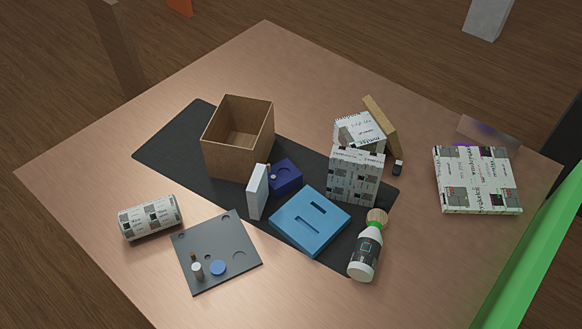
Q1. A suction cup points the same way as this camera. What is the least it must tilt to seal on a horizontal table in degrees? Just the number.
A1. 39

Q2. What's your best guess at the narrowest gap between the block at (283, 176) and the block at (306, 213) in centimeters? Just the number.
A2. 1.9

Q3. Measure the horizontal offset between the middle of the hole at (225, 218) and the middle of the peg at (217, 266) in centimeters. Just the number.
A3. 11.9

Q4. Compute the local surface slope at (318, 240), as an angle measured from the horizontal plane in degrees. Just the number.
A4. 0

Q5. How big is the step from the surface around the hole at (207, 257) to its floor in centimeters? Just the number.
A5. 0.6

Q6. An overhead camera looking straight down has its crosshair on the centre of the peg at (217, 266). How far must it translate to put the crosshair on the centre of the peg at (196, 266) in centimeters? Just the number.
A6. 3.8

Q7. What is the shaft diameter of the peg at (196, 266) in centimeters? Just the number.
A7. 1.8

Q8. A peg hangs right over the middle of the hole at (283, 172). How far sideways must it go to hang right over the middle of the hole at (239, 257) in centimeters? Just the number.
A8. 21.8

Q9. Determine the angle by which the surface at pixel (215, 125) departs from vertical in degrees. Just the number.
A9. 0

